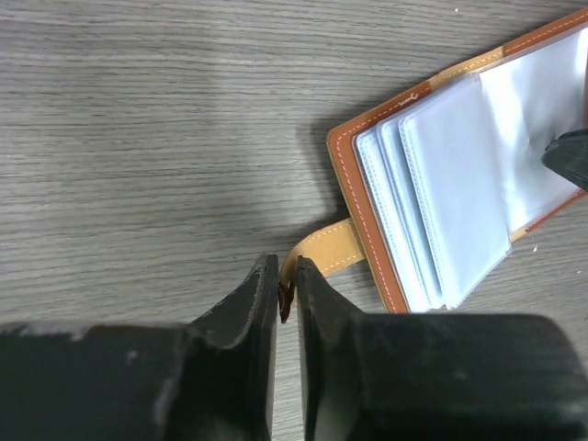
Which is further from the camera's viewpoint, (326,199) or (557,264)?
(557,264)

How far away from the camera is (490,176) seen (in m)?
0.17

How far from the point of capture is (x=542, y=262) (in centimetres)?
22.3

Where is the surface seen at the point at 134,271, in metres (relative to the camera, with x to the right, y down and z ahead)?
(-0.065, 0.020, 0.146)

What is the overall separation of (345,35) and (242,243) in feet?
0.32

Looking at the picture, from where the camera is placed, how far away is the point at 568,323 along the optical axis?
24.9cm

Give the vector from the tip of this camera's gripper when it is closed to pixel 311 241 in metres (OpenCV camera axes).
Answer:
(0.011, -0.010, 0.009)

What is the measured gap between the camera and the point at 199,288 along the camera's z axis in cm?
15.7

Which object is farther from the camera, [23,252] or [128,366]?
[23,252]

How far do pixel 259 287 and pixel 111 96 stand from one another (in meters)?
0.09

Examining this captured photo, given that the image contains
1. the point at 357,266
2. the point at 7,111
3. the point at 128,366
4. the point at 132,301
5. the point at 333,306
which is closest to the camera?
the point at 128,366

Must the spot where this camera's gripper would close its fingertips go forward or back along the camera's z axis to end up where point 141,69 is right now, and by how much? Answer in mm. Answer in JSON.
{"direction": "back", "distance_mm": 21}

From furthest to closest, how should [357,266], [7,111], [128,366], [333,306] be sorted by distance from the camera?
[357,266] → [7,111] → [333,306] → [128,366]

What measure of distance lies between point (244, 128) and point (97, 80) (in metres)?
0.05

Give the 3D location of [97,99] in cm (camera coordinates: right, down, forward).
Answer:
(-7.0, -4.3, 12.6)

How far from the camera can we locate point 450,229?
0.510ft

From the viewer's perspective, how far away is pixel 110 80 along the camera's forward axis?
0.414 feet

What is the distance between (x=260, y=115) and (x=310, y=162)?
1.16 inches

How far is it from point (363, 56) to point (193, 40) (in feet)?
0.23

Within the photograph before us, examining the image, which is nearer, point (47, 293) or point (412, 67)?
point (47, 293)

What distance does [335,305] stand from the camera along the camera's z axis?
0.304ft

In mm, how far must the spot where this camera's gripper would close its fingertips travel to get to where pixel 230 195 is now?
38

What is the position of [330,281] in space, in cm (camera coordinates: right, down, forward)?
(1.7, 2.9, 17.8)

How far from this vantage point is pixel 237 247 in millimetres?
157

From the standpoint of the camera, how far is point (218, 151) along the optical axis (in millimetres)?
144

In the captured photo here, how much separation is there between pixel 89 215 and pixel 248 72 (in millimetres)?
82

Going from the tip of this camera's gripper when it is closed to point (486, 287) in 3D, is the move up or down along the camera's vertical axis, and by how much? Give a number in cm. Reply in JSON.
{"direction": "down", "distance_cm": 2.0}
